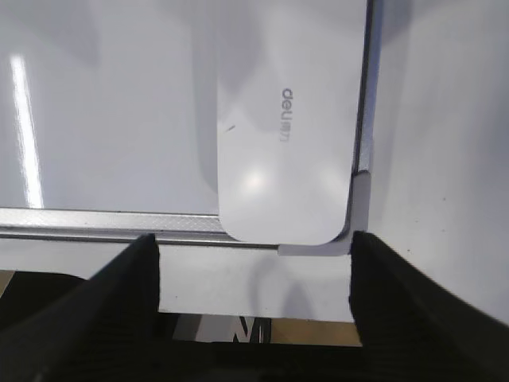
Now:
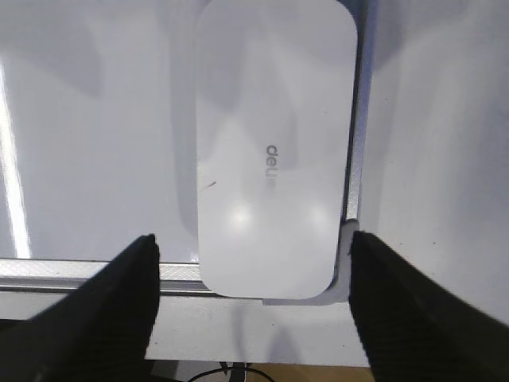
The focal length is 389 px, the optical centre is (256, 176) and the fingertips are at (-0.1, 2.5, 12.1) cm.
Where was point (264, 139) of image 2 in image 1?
[280, 85]
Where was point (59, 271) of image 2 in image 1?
[86, 221]
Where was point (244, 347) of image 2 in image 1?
[259, 302]
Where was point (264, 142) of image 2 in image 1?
[280, 86]
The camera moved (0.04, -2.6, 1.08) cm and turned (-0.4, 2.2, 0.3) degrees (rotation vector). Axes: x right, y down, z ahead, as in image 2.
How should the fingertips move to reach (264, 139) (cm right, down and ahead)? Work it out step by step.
Match in image 1: (280, 85)
Lens distortion: small
Corrected for the turn = (280, 85) rotated by (0.4, -2.2, -0.3) degrees = (265, 82)
Parallax in y = 82 - 139 = -57 px
Pixels from centre = 82 - 176 = -94 px
Depth = (focal length * move down - pixels from centre * move ahead) / parallax = (389 * (-2.6) - (-94) * 1.08) / (-57) = (-1011.4 - (-101.52)) / (-57) = -909.88 / (-57) = 16.0 cm
Right of the camera = (x - centre x) * depth / focal length = (264 - 256) * 16.0 / 389 = 0.3 cm
Down from the camera = (y - centre y) * depth / focal length = (139 - 176) * 16.0 / 389 = -1.5 cm
From the fingertips = (right, down, depth) - fingertips = (0.3, -1.5, 16.0) - (-0.1, 2.5, 12.1) = (0.4, -4.0, 3.9) cm
Between the fingers? no
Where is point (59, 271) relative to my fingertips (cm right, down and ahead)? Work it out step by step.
Match in image 1: (86, 221)
Lens distortion: small
Corrected for the turn = (86, 221) rotated by (0.4, -2.2, -0.3) degrees = (68, 220)
Parallax in y = 220 - 271 = -51 px
Pixels from centre = 220 - 176 = 44 px
Depth = (focal length * move down - pixels from centre * move ahead) / parallax = (389 * (-2.6) - 44 * 1.08) / (-51) = (-1011.4 - 47.52) / (-51) = -1058.92 / (-51) = 20.8 cm
Right of the camera: about -10.4 cm
Down from the camera: about 5.0 cm
From the fingertips = (right, down, depth) - fingertips = (-10.4, 5.0, 20.8) - (-0.1, 2.5, 12.1) = (-10.3, 2.5, 8.7) cm
Between the fingers? no
